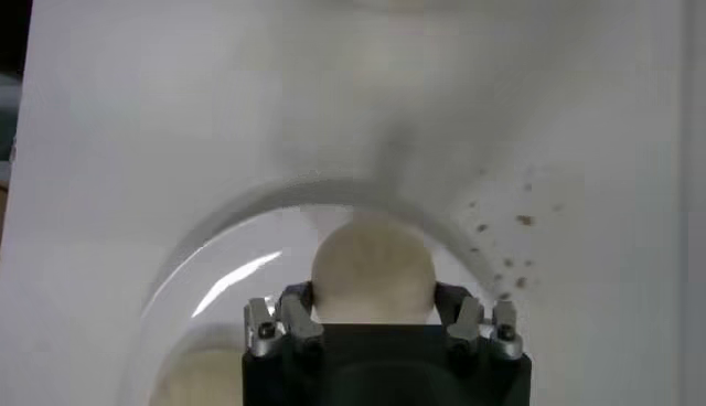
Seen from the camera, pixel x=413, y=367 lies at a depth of 138 mm.
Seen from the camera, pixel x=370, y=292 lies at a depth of 213 mm.
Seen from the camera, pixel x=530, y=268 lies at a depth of 326 mm.
